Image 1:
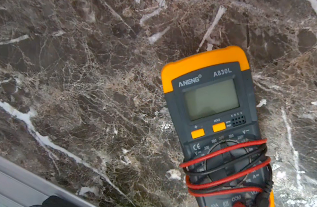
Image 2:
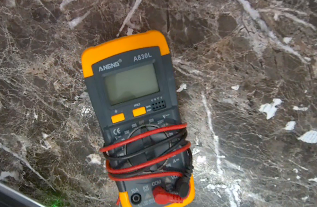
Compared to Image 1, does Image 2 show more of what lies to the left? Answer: no
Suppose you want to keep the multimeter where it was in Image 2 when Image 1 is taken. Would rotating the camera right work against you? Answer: no
